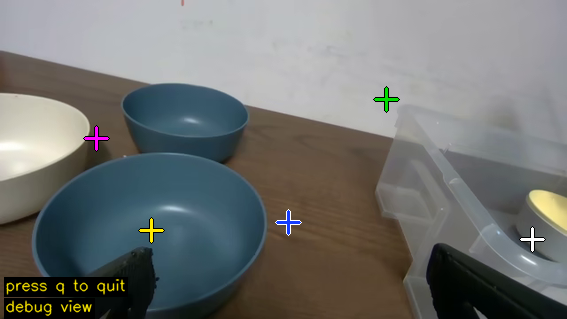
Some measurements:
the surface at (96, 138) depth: 39.7 centimetres.
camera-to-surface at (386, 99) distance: 58.3 centimetres.
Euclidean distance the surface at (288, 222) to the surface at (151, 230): 14.8 centimetres.
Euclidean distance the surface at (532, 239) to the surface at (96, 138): 61.6 centimetres.
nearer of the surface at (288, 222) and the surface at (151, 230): The surface at (151, 230).
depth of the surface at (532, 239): 38.8 centimetres.
